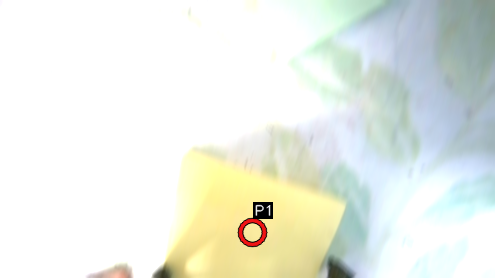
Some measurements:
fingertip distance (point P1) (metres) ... 0.024
